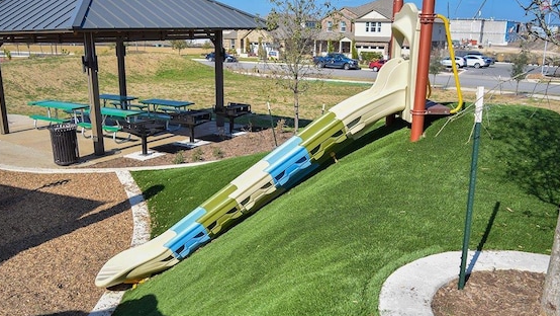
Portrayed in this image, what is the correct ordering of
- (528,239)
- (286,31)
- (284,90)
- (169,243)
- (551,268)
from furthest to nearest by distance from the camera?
(284,90) → (286,31) → (169,243) → (528,239) → (551,268)

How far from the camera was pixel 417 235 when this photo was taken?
5.53 meters

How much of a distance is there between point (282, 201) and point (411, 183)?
2039 millimetres

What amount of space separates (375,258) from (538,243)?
1968 mm

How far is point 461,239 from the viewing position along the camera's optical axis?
552 centimetres

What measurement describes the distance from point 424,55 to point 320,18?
22.5 ft

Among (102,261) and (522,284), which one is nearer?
(522,284)

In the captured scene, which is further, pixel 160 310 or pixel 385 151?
pixel 385 151

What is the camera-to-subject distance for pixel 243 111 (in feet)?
55.2

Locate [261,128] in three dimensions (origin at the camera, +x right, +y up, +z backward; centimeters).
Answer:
(-66, 105, -1745)

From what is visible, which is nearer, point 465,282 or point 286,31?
point 465,282

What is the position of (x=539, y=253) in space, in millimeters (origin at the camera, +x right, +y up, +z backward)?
(2736, -1009, -5295)

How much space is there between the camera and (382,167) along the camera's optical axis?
7.43 m

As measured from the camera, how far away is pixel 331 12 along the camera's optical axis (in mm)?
13943

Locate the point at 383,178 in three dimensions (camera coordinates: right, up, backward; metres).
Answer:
(1.47, -0.30, -7.09)

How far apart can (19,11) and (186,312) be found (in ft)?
40.9

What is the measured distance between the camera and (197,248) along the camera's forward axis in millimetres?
7567

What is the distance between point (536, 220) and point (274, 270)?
327 cm

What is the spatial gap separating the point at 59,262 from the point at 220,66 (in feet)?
33.9

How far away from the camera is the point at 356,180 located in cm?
721

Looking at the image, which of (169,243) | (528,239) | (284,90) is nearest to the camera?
(528,239)

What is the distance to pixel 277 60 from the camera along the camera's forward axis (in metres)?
15.6

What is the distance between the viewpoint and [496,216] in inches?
241
